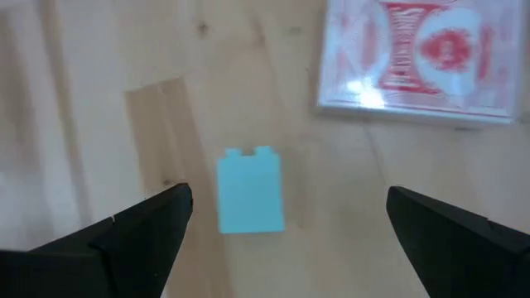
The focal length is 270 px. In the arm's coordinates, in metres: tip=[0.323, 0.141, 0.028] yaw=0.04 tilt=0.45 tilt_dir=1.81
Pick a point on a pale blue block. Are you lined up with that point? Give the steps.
Pale blue block: at (251, 190)
Spot straight below the gripper: (291, 190)
Offset right in the image ≈ -0.020 m
Offset up in the image ≈ 0.001 m
Image right, in the arm's axes = (cos(yaw), sin(yaw)) = (cos(0.04), sin(0.04)) = (0.999, 0.040)
Image up, in the arm's axes = (-sin(yaw), cos(yaw)) = (-0.040, 0.999)
Move = offset right × image right + offset up × image up = -0.020 × (0.999, 0.040) + 0.001 × (-0.040, 0.999) = (-0.020, 0.000) m
Goal = tip + move = (0.323, 0.141) + (-0.020, 0.000) = (0.303, 0.141) m
Length of the move = √((-0.020)² + 0.000²) = 0.02000 m
Lined up (within 0.02 m)? 0.02000 ≥ 0.02, so no
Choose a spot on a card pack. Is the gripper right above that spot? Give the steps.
Card pack: at (422, 61)
Spot straight below the gripper: (291, 190)
Offset right in the image ≈ 0.064 m
Offset up in the image ≈ 0.064 m
Image right, in the arm's axes = (cos(yaw), sin(yaw)) = (cos(0.04), sin(0.04)) = (0.999, 0.040)
Image up, in the arm's axes = (-sin(yaw), cos(yaw)) = (-0.040, 0.999)
Move = offset right × image right + offset up × image up = 0.064 × (0.999, 0.040) + 0.064 × (-0.040, 0.999) = (0.061, 0.066) m
Goal = tip + move = (0.323, 0.141) + (0.061, 0.066) = (0.384, 0.207) m
Length of the move = √(0.061² + 0.066²) = 0.090 m
Lined up (within 0.02 m)? 0.090 ≥ 0.02, so no
